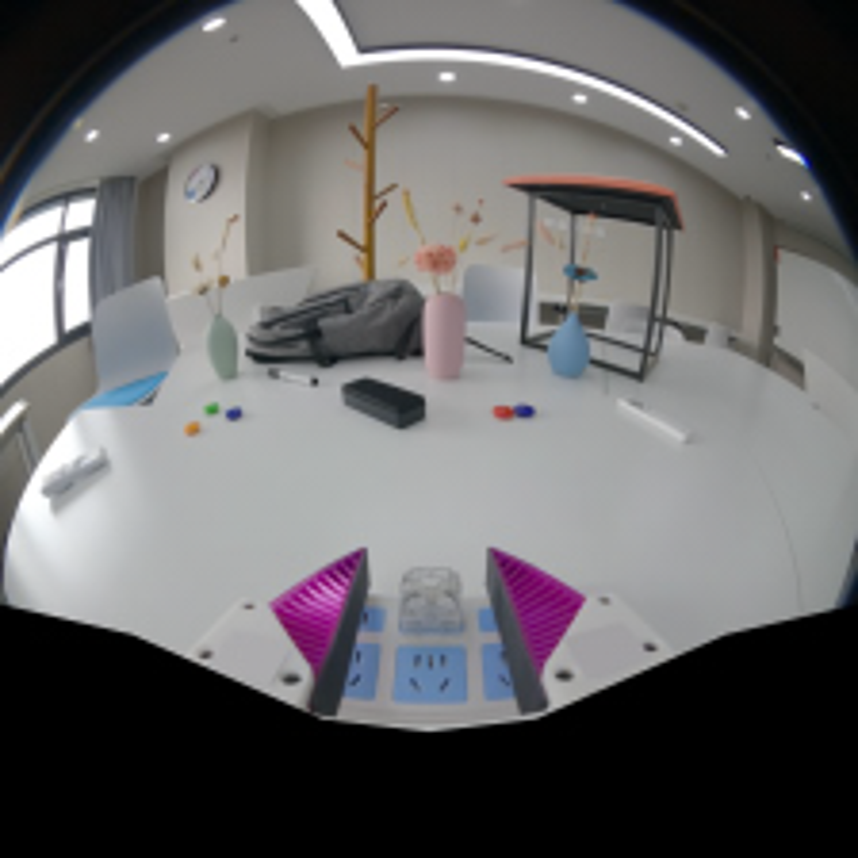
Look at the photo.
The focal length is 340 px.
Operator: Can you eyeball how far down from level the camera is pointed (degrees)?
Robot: 27°.
